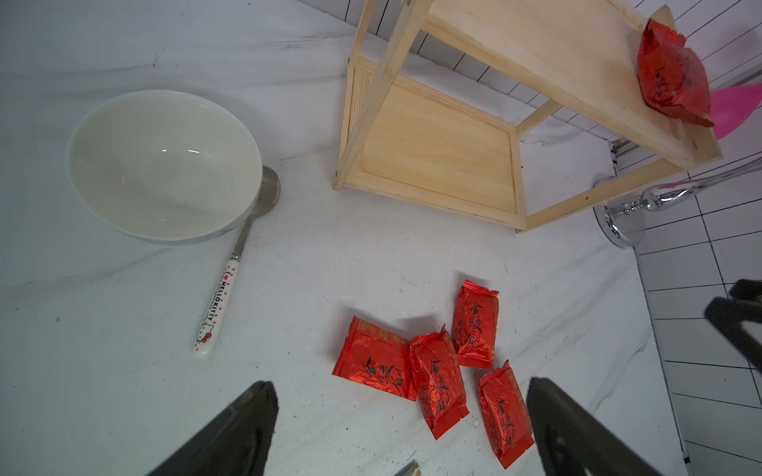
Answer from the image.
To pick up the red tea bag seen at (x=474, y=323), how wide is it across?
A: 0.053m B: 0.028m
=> A
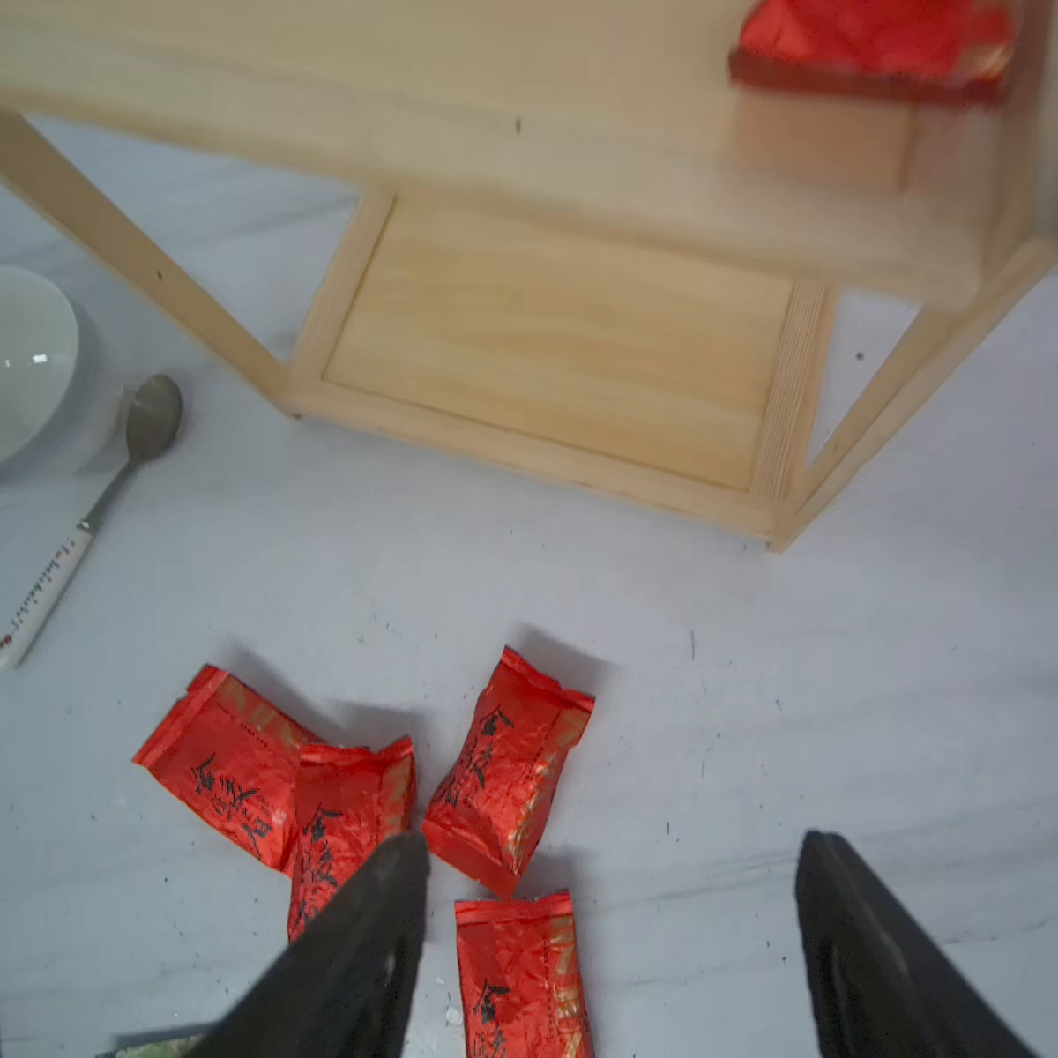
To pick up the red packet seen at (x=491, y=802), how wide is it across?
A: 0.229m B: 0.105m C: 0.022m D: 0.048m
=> D
